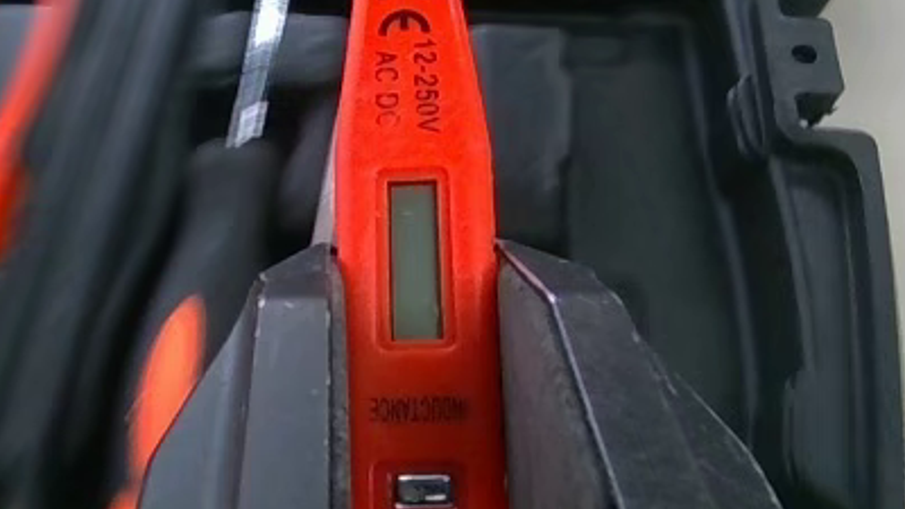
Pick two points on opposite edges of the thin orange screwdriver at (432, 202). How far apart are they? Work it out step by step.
Real span ≈ 1.6 cm
Edge pixels: (336, 206), (492, 201)
Apparent span = √((492 − 336)² + (206 − 201)²) = 156 px
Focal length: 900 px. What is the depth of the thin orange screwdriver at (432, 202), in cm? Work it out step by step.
Depth = focal length × real span / apparent span = 900 × 1.6 / 156 = 9.2 cm
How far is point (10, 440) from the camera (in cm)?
15.0
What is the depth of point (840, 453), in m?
0.136
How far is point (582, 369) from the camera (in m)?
0.069
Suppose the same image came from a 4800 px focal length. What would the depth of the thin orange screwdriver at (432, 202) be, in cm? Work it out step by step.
Depth = focal length × real span / apparent span = 4800 × 1.6 / 156 = 49.2 cm
